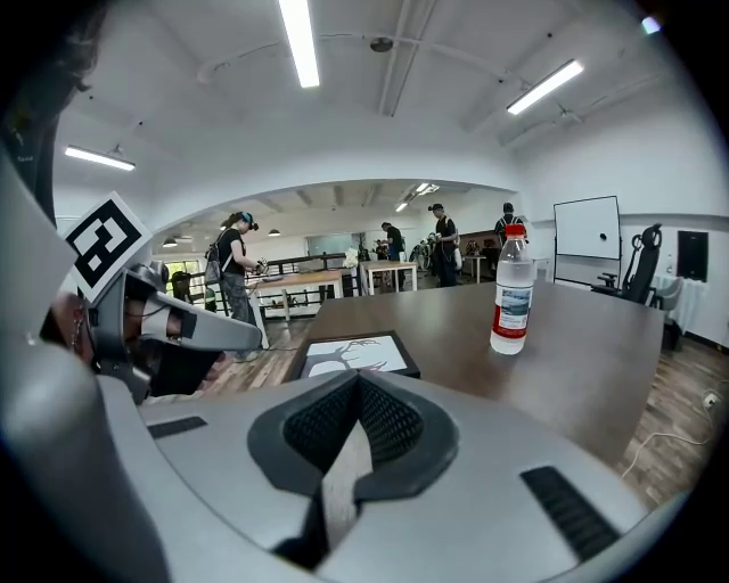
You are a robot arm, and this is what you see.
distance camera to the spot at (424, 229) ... 4.99 m.
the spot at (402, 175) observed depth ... 2.48 m.
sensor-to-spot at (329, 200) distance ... 4.36 m.
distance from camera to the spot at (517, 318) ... 0.23 m.
